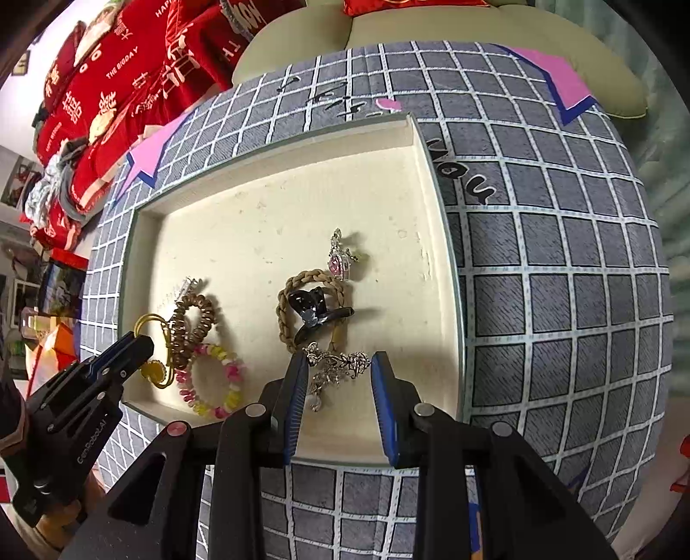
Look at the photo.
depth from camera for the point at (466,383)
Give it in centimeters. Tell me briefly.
That's 13.9 cm.
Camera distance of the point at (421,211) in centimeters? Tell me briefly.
Roughly 16.2 cm.
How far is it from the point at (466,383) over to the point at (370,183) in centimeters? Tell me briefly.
Roughly 14.6 cm in a straight line.
